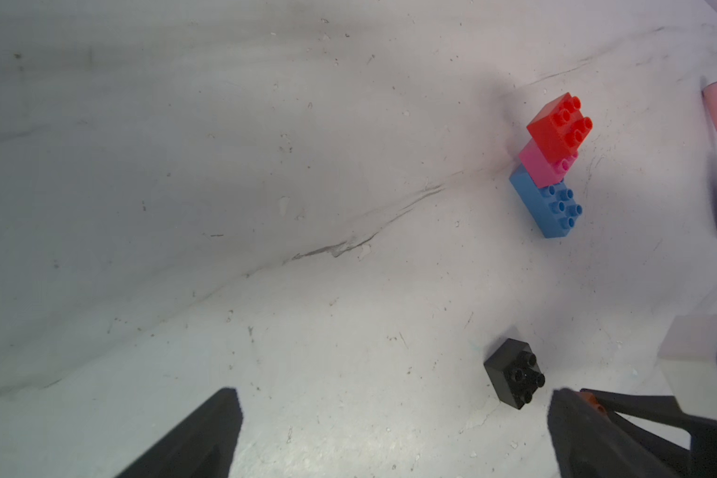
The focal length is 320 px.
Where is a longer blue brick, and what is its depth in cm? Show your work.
Position in the image: (554, 209)
Edges: (528, 209), (566, 186)
Span in the image = sqrt((566 - 528)^2 + (209 - 186)^2) = 44 px
Physical span ≈ 3.6 cm
Depth = focal length * physical span / span in the image = 320 * 3.6 / 44 = 26.2 cm
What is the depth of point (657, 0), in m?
0.429
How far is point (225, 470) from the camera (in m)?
0.087
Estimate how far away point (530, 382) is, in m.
0.227
